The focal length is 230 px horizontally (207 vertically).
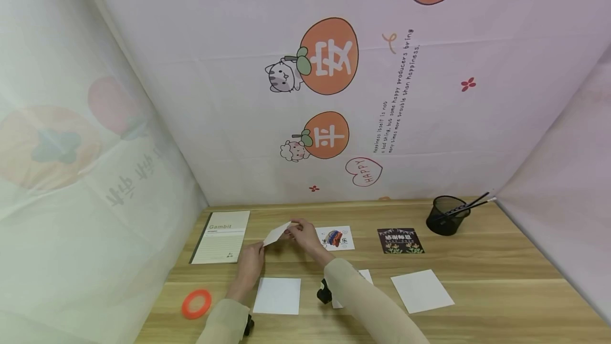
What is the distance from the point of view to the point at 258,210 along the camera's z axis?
838 mm

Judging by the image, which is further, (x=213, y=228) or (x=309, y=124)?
(x=213, y=228)

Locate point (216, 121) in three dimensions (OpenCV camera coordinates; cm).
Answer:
(-21.2, -14.2, 58.2)

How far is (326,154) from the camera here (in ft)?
2.163

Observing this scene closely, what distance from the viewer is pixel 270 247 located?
2.263 feet

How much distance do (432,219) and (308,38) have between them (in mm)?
654

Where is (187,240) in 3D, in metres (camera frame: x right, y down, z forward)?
(-0.360, 0.246, 0.727)

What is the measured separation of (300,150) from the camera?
653mm

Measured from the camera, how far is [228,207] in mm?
854

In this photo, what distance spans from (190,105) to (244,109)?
0.441ft

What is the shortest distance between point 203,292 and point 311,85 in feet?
2.070

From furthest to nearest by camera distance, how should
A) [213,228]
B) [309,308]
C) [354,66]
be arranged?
[213,228] > [309,308] > [354,66]

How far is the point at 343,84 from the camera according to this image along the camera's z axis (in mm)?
516

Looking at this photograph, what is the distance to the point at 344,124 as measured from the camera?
59.4 centimetres

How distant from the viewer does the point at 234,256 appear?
66.5 centimetres

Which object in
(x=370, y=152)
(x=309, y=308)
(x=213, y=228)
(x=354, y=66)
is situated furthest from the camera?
(x=213, y=228)

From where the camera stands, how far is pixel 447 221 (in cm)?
68.8

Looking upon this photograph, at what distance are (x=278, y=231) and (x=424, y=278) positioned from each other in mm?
398

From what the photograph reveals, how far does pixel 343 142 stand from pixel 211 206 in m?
0.552

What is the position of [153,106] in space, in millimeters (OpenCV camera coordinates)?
(-370, -182, 575)

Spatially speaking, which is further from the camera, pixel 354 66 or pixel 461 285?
pixel 461 285

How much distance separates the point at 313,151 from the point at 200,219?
0.487m

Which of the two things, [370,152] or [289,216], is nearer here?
[370,152]
